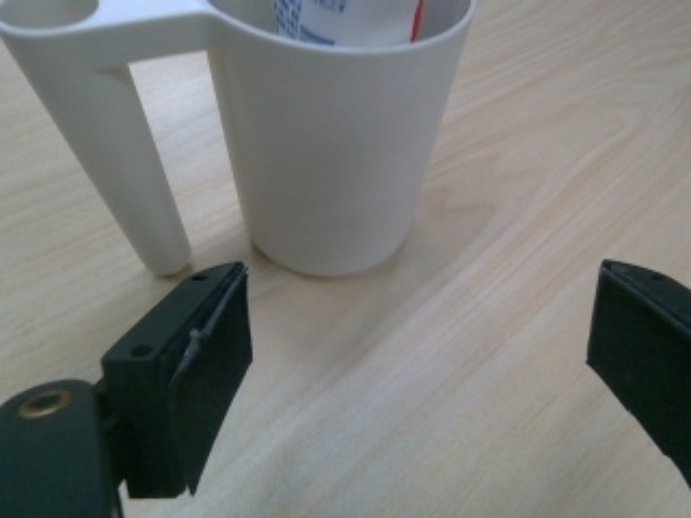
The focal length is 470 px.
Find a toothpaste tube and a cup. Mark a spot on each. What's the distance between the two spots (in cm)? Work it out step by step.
Toothpaste tube: pixel (327, 22), depth ≈ 12.3 cm
Cup: pixel (333, 108), depth ≈ 11.6 cm
Offset across the image ≈ 2.5 cm
Depth offset = 12.3 - 11.6 = 0.7 cm
Straight-line distance = sqrt(offset across the image^2 + depth offset^2) = sqrt(2.5^2 + 0.7^2) = 2.6 cm
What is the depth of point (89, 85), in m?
0.108
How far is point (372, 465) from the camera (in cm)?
14.8
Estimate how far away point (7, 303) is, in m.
0.166
